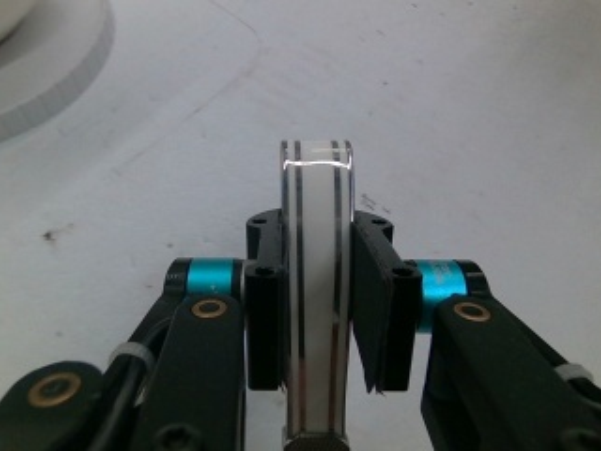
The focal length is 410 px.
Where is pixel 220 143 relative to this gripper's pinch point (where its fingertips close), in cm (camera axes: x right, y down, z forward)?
(-4.3, -4.9, 9.1)

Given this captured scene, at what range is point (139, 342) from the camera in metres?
0.067

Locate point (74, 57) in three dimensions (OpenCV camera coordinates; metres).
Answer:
(-0.116, -0.087, 0.202)

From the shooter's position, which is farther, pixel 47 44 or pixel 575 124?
pixel 575 124

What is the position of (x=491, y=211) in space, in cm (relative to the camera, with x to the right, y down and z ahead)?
(9.4, -0.7, 20.8)

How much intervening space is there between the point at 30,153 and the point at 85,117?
0.103 ft

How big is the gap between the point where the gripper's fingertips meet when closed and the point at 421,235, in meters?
0.098

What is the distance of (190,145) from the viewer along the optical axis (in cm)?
20.2

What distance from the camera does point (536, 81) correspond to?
26.0cm

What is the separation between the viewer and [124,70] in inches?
8.61

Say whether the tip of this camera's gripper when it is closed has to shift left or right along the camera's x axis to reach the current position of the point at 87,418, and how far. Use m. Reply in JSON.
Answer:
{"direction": "left", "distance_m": 0.030}

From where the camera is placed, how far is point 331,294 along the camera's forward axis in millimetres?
93

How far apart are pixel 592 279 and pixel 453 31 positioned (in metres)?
0.175

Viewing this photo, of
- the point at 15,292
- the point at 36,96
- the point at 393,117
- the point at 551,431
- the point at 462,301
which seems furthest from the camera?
the point at 393,117

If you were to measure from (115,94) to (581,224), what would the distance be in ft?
0.816

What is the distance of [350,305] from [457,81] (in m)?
0.206

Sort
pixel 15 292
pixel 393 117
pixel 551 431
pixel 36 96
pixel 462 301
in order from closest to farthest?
pixel 551 431 < pixel 462 301 < pixel 15 292 < pixel 36 96 < pixel 393 117

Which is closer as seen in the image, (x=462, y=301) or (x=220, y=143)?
(x=462, y=301)

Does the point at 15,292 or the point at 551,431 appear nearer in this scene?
the point at 551,431

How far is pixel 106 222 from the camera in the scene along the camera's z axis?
177 mm

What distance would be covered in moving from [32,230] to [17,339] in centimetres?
4.7

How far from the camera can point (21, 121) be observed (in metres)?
0.188

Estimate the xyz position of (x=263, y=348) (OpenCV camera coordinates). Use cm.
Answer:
(-0.7, 2.4, 7.9)

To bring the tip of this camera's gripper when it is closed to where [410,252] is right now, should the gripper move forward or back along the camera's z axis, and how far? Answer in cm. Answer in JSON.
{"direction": "forward", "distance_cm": 7.6}

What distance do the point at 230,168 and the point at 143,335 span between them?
13.8cm

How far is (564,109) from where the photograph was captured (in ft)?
0.824

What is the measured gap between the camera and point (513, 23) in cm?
28.6
